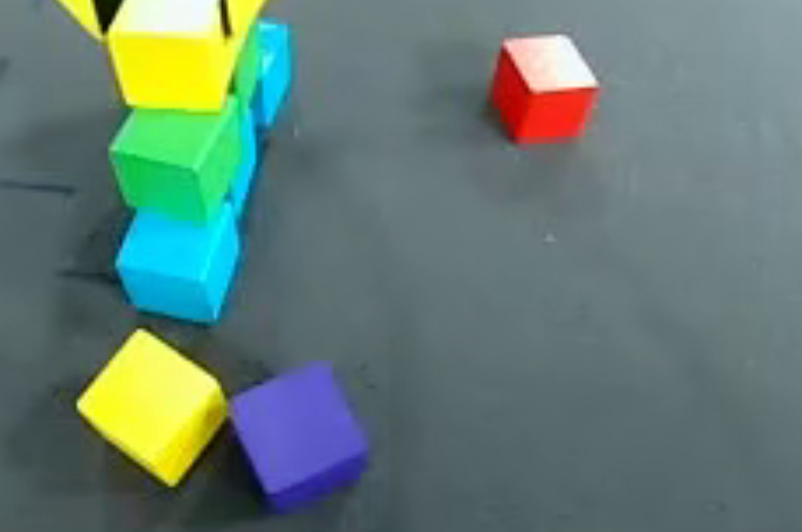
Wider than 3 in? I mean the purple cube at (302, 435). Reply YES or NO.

NO

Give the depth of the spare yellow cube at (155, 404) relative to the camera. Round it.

8 in

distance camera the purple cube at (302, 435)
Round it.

8 in

